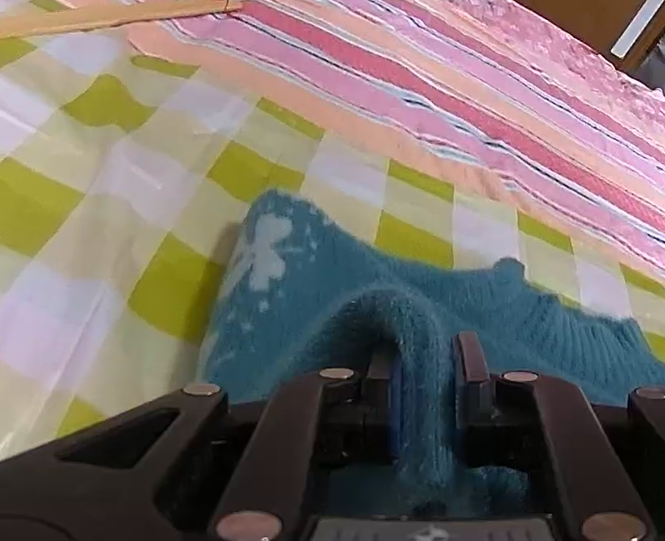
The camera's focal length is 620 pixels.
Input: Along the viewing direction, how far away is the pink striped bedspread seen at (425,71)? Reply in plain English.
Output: It's 62.5 cm away.
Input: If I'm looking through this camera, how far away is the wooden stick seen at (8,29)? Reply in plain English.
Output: The camera is 37.7 cm from the wooden stick seen at (8,29).
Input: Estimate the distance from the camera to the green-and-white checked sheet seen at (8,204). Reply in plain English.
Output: The depth is 28.2 cm.
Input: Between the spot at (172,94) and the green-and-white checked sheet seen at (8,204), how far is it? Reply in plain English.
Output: It's about 16.2 cm.
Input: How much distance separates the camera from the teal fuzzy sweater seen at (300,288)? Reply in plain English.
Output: It's 27.5 cm away.
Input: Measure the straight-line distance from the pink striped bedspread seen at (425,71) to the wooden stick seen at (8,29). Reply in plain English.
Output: approx 41.8 cm
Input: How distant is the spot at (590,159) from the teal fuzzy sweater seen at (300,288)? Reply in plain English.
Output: My estimate is 49.6 cm.
